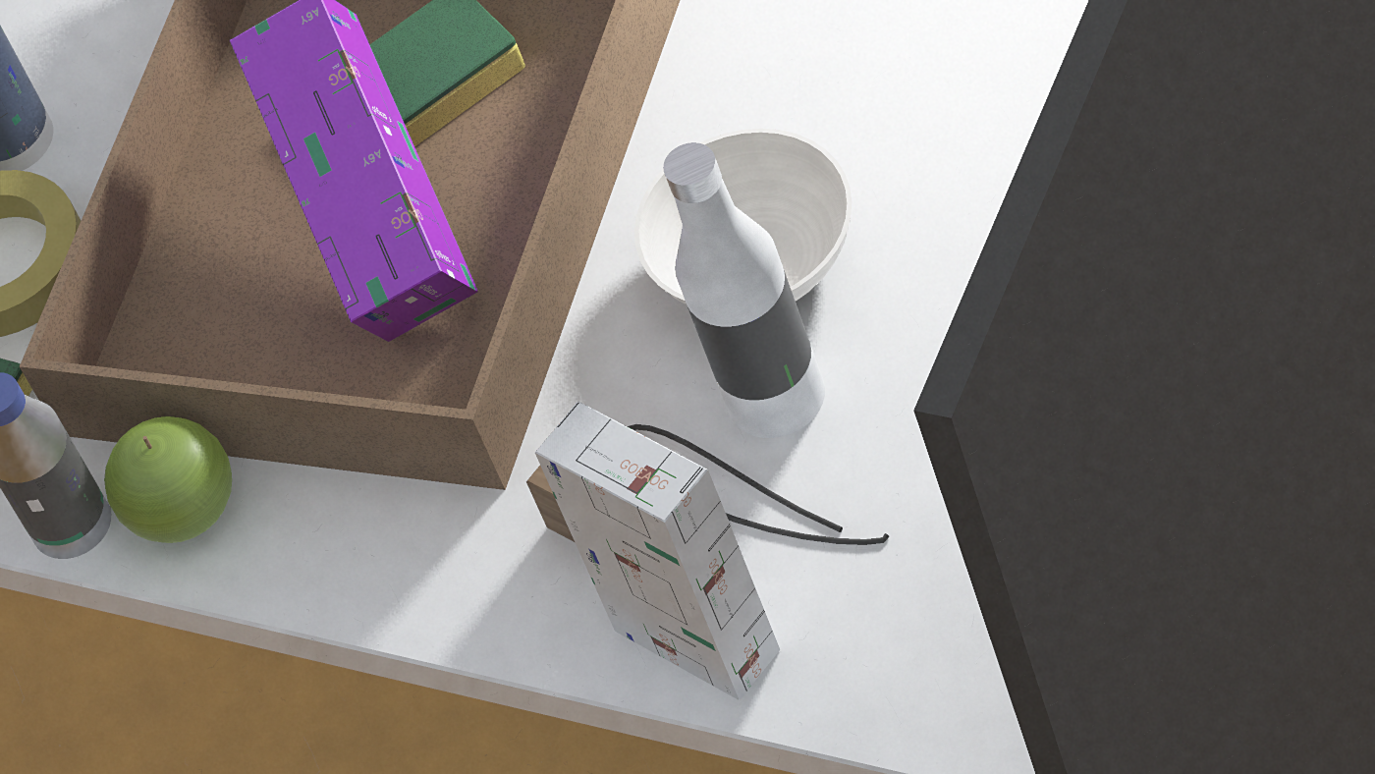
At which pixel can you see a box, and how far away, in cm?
(658,549), 272.3 cm

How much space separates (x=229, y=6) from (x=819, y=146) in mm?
445

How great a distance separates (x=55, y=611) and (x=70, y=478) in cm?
90.0

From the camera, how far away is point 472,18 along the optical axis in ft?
10.284

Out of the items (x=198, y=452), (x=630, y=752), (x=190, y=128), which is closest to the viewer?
(x=198, y=452)

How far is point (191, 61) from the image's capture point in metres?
3.161

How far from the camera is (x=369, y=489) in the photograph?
2.980 meters

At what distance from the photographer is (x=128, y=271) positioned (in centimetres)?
310.9

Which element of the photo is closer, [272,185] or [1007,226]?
[1007,226]

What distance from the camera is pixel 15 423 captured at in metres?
2.911

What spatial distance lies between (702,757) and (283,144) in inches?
30.68

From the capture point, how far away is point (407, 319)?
301.8 centimetres

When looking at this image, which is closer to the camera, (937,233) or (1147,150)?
(1147,150)

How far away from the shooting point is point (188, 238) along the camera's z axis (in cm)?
312.4

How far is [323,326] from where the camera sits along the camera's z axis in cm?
305.7

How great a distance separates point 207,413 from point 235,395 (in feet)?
0.116

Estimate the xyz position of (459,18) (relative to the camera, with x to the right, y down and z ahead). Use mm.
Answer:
(-145, -234, 3137)

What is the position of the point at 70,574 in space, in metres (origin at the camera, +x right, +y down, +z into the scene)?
(-0.375, 0.114, 2.995)
